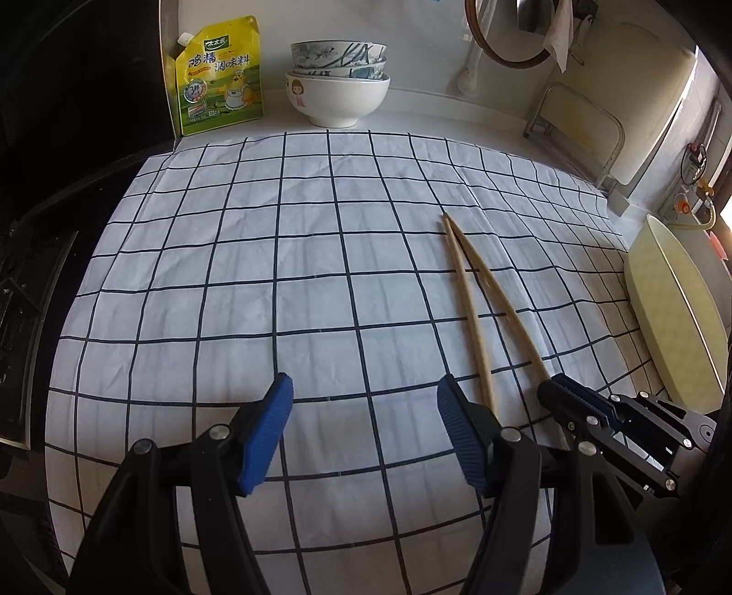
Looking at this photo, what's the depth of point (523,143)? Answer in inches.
16.8
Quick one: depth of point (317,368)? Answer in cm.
14.3
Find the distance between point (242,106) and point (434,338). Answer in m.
0.390
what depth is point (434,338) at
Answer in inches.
6.4
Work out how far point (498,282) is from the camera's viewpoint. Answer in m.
0.194
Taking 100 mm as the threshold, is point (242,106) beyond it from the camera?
yes
